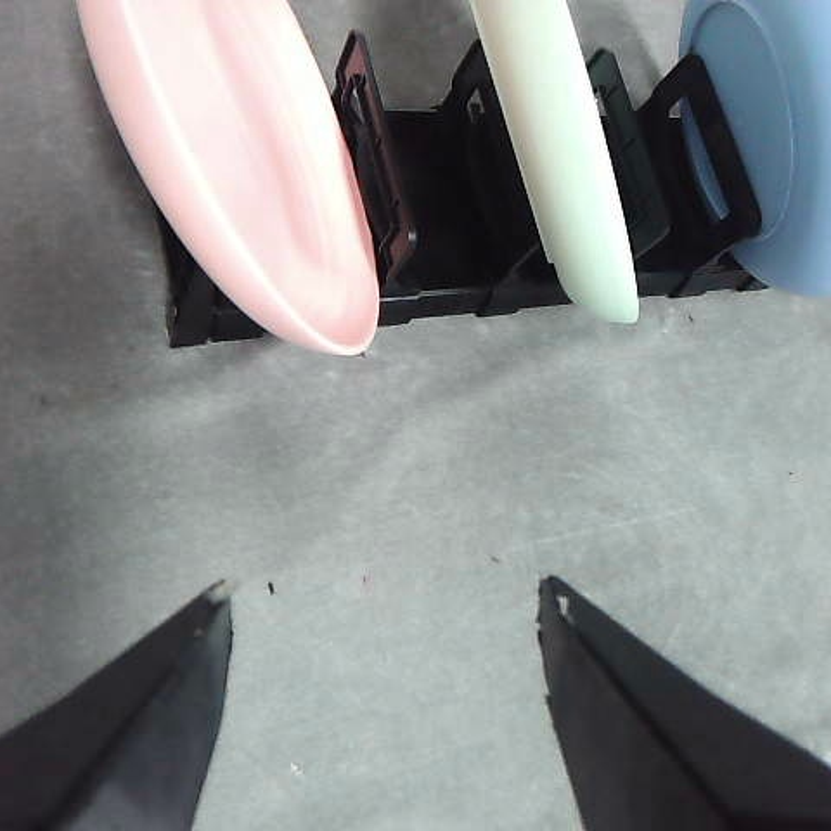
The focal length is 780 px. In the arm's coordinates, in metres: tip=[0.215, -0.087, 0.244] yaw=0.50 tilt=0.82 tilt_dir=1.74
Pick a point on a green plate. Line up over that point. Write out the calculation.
Green plate: at (558, 141)
Going straight down, the gripper lands at: (208, 698)
Offset right in the image ≈ 0.088 m
Offset up in the image ≈ 0.178 m
Image right, in the arm's axes = (cos(yaw), sin(yaw)) = (cos(0.50), sin(0.50)) = (0.878, 0.479)
Image up, in the arm's axes = (-sin(yaw), cos(yaw)) = (-0.479, 0.878)
Move = offset right × image right + offset up × image up = 0.088 × (0.878, 0.479) + 0.178 × (-0.479, 0.878) = (-0.008, 0.198) m
Goal = tip + move = (0.215, -0.087) + (-0.008, 0.198) = (0.207, 0.111) m
Distance to move = √((-0.008)² + 0.198²) = 0.198 m
Lined up already (within 0.02 m)? 0.198 ≥ 0.02, so no
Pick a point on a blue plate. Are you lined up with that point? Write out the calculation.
Blue plate: at (814, 141)
Going straight down, the gripper lands at: (208, 698)
Offset right in the image ≈ 0.230 m
Offset up in the image ≈ 0.230 m
Image right, in the arm's axes = (cos(yaw), sin(yaw)) = (cos(0.50), sin(0.50)) = (0.878, 0.479)
Image up, in the arm's axes = (-sin(yaw), cos(yaw)) = (-0.479, 0.878)
Move = offset right × image right + offset up × image up = 0.230 × (0.878, 0.479) + 0.230 × (-0.479, 0.878) = (0.092, 0.312) m
Goal = tip + move = (0.215, -0.087) + (0.092, 0.312) = (0.307, 0.225) m
Distance to move = √(0.092² + 0.312²) = 0.325 m
Lined up (within 0.02 m)? 0.325 ≥ 0.02, so no
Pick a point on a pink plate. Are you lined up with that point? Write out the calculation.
Pink plate: at (234, 158)
Going straight down, the gripper lands at: (208, 698)
Offset right in the image ≈ -0.017 m (measured parallel to the ground, though from here the point appears right of the landing spot)
Offset up in the image ≈ 0.194 m
Image right, in the arm's axes = (cos(yaw), sin(yaw)) = (cos(0.50), sin(0.50)) = (0.878, 0.479)
Image up, in the arm's axes = (-sin(yaw), cos(yaw)) = (-0.479, 0.878)
Move = offset right × image right + offset up × image up = -0.017 × (0.878, 0.479) + 0.194 × (-0.479, 0.878) = (-0.108, 0.162) m
Goal = tip + move = (0.215, -0.087) + (-0.108, 0.162) = (0.107, 0.075) m
Distance to move = √((-0.108)² + 0.162²) = 0.195 m
Lined up (within 0.02 m)? 0.195 ≥ 0.02, so no
